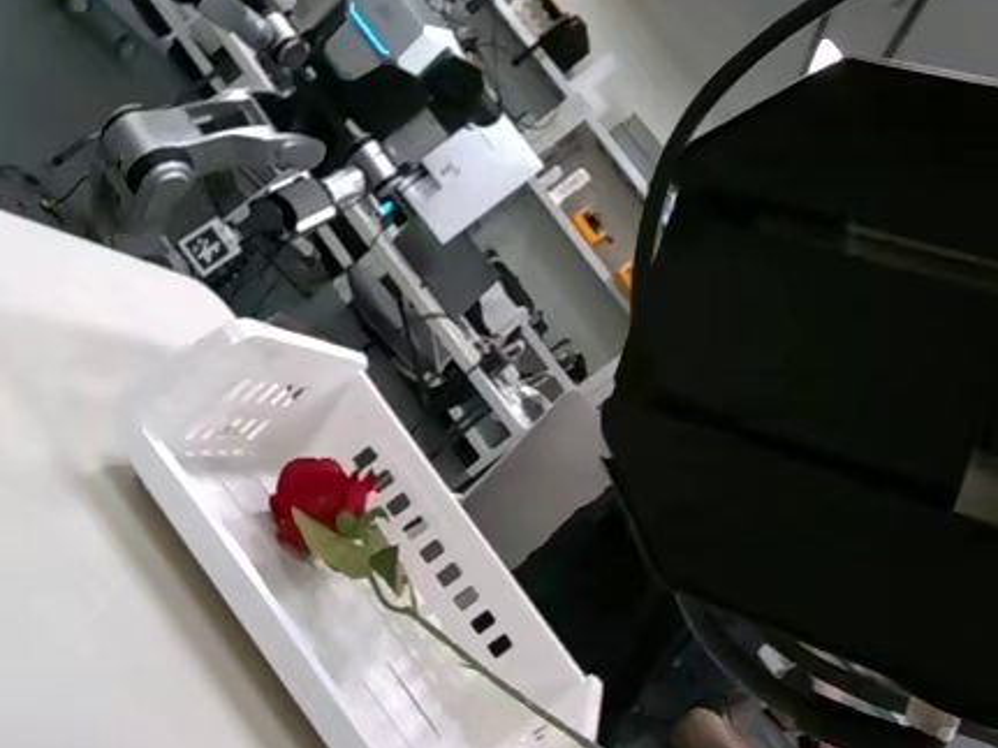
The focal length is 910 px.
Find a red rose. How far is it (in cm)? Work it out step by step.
Pixel: (313, 489)
Opposite edges: (293, 548), (338, 464)
Size in pixels = √((338 - 293)² + (548 - 464)²) = 95 px
Physical size ≈ 7.0 cm
Distance from the camera = focal length × physical size / size in pixels = 910 × 7.0 / 95 = 67.1 cm
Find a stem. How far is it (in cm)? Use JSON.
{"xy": [577, 735], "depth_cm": 61.7}
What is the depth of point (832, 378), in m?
0.100
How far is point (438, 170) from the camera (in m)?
2.910
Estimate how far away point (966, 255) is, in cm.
9.5
